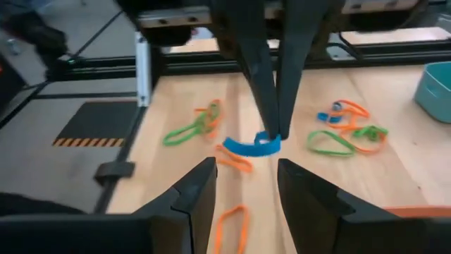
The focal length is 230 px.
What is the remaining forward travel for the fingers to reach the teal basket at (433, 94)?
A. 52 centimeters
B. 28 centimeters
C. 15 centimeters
B
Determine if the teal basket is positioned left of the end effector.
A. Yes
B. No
B
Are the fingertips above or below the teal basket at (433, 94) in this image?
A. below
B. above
A
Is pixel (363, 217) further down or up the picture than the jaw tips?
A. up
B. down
B
